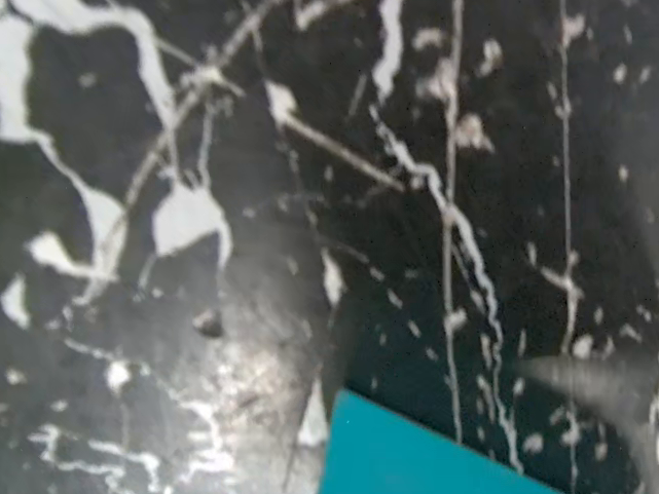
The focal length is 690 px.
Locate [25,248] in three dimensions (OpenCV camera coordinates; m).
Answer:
(-0.036, -0.001, 0.104)

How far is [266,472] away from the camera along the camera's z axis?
115mm

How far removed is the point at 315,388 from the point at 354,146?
0.035m

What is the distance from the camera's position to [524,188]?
0.294 ft

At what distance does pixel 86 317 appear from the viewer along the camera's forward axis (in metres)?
0.108

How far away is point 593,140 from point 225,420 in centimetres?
6.4

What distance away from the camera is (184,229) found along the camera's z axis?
100mm

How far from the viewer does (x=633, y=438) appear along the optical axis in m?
0.104

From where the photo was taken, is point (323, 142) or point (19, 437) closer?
point (323, 142)

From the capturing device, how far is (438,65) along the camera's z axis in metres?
0.085

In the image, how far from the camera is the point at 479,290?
97 millimetres

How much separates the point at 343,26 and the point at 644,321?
0.188ft

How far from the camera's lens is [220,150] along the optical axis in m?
0.094

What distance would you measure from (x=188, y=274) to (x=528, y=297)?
0.149 ft

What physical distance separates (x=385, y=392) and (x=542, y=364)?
0.023 m

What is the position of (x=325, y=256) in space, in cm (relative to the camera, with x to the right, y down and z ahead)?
(0.0, 0.1, 9.8)

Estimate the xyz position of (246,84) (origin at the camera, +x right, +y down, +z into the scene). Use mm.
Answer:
(-10, -19, 90)

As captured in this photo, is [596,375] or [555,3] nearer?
[555,3]

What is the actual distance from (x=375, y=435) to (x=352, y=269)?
2.1 cm

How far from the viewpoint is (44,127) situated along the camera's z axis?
9.7 centimetres
